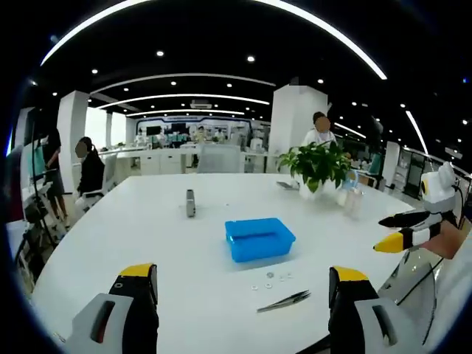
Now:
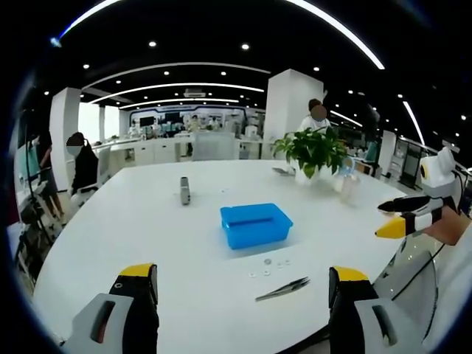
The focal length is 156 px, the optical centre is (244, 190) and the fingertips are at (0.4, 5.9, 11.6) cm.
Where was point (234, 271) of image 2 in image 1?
[237, 283]
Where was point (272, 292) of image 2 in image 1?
[273, 304]
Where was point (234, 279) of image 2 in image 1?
[237, 291]
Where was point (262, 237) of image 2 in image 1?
[266, 250]
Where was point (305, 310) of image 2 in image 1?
[305, 321]
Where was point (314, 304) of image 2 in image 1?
[314, 315]
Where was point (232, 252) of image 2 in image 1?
[236, 265]
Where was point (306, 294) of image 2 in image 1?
[306, 306]
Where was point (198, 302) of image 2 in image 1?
[200, 311]
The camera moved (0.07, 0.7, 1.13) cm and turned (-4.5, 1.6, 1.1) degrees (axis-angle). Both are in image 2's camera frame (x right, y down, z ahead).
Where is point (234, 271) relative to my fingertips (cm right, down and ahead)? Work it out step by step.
Match in image 1: (237, 283)
Lens distortion: too large to triangulate
Depth ≈ 29.6 cm
Right of the camera ≈ -2.0 cm
Down from the camera ≈ 16.9 cm
From the fingertips = (right, down, depth) − fingertips = (-2.0, 16.9, 29.6) − (0.4, 5.9, 11.6) = (-2.4, 11.0, 18.0) cm
Between the fingers? no
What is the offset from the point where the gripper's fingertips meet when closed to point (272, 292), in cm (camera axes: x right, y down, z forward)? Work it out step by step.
Match in image 1: (273, 304)
Lens distortion: too large to triangulate
Depth ≈ 25.0 cm
Right of the camera ≈ 5.3 cm
Down from the camera ≈ 19.5 cm
From the fingertips = (right, down, depth) − fingertips = (5.3, 19.5, 25.0) − (0.4, 5.9, 11.6) = (4.9, 13.6, 13.4) cm
Between the fingers? no
